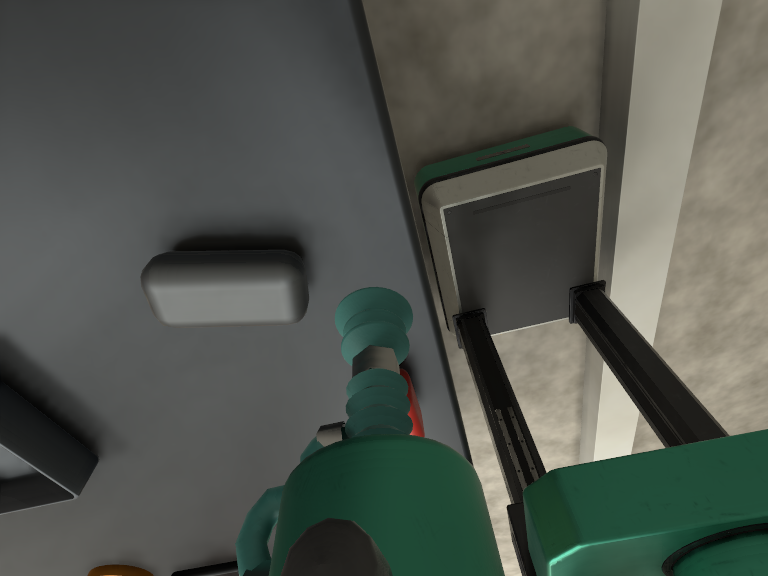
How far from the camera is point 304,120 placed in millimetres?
278

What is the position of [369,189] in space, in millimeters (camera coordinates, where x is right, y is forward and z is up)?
(-12, 310, 78)

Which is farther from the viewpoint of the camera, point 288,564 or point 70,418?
point 70,418

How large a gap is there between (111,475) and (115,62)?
0.516 metres

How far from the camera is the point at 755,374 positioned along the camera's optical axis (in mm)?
1816

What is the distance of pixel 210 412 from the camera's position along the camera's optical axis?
18.02 inches

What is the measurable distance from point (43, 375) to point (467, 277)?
36.12 inches

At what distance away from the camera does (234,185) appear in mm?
303

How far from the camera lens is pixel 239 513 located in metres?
0.600

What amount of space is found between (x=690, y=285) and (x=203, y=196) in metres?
1.761

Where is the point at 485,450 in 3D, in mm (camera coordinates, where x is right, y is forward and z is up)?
(537, 2062, -859)

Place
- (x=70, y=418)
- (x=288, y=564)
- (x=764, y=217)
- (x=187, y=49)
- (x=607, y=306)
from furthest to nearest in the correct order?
(x=764, y=217)
(x=607, y=306)
(x=70, y=418)
(x=187, y=49)
(x=288, y=564)

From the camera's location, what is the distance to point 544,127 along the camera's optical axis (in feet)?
3.660

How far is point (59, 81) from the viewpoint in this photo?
256 mm

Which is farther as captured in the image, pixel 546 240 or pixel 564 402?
pixel 564 402

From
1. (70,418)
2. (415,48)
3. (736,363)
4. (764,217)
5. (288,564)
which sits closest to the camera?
(288,564)

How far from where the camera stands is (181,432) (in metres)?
0.476

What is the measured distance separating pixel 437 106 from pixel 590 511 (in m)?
0.979

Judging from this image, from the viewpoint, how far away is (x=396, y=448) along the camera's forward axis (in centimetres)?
6.6

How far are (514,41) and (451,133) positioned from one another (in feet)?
0.858

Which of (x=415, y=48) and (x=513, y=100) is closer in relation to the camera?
(x=415, y=48)

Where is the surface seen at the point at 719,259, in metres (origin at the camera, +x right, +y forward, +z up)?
(1.222, 1.420, 0.104)

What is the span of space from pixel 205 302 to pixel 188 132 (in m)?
0.127
